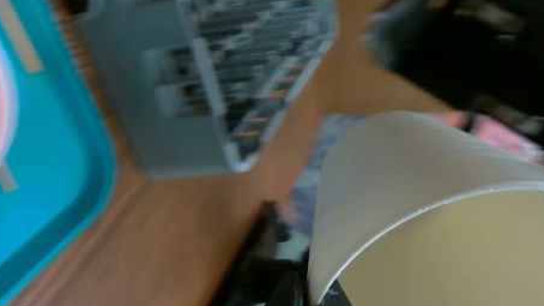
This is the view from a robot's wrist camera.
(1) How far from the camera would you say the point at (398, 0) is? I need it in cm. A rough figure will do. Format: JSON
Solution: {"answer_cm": 18}
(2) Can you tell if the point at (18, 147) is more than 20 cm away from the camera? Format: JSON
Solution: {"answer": true}
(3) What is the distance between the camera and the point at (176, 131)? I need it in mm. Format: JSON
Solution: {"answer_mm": 357}
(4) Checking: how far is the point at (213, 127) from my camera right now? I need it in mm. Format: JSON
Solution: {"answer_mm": 344}
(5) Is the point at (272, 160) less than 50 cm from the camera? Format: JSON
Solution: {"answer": false}
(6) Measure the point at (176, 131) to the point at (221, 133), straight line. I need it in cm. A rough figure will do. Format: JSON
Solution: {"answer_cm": 4}
